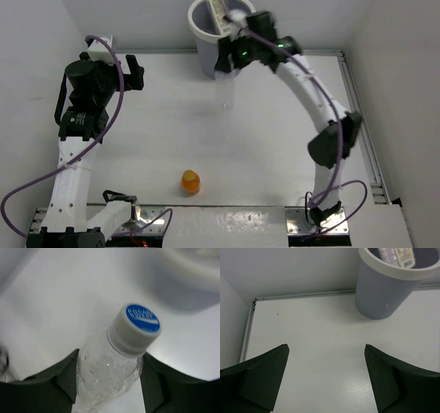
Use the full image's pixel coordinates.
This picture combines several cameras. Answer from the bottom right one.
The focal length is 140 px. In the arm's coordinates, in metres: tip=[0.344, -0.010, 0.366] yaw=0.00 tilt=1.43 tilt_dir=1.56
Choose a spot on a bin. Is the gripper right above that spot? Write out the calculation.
Bin: pixel (381, 292)
Going straight down, the gripper lands at: (327, 393)
Offset right in the image ≈ 0.181 m
Offset up in the image ≈ 0.278 m
Image right, in the arm's axes = (cos(yaw), sin(yaw)) = (cos(0.00), sin(0.00)) = (1.000, 0.000)
Image up, in the arm's axes = (-sin(yaw), cos(yaw)) = (0.000, 1.000)
Move = offset right × image right + offset up × image up = 0.181 × (1.000, 0.000) + 0.278 × (0.000, 1.000) = (0.181, 0.278) m
New position = tip + move = (0.344, -0.010) + (0.181, 0.278) = (0.525, 0.268) m
Distance to move = √(0.181² + 0.278²) = 0.332 m
Lined up (within 0.02 m)? 0.332 ≥ 0.02, so no
